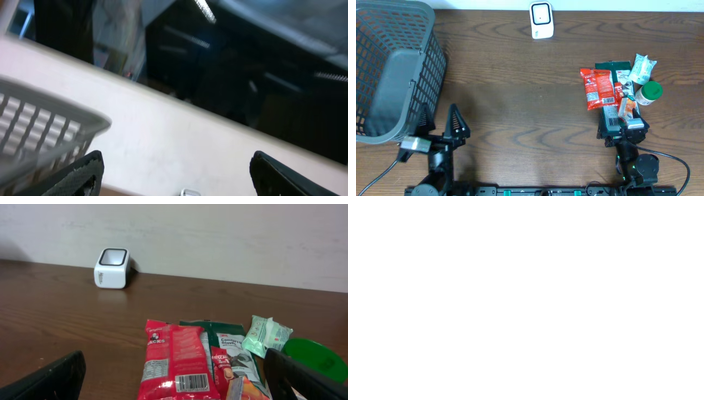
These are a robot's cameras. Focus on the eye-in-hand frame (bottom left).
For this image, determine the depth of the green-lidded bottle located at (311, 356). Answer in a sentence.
The camera is separated from the green-lidded bottle located at (311, 356) by 8.7 inches.

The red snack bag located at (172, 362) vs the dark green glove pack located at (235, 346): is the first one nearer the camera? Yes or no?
yes

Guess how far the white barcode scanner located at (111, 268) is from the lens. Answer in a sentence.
Seen from the camera, the white barcode scanner located at (111, 268) lies at a depth of 19.1 inches.

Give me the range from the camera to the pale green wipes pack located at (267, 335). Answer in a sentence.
The camera sees the pale green wipes pack located at (267, 335) at a depth of 13.2 inches.

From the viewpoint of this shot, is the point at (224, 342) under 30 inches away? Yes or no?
yes

